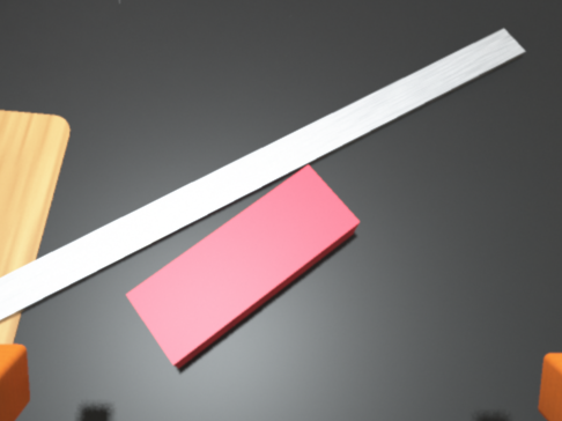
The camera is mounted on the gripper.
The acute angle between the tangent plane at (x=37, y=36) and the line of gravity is 90 degrees.
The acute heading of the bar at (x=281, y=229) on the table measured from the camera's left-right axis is 39 degrees.
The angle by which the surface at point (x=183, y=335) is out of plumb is 90 degrees.
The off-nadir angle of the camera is 21 degrees.
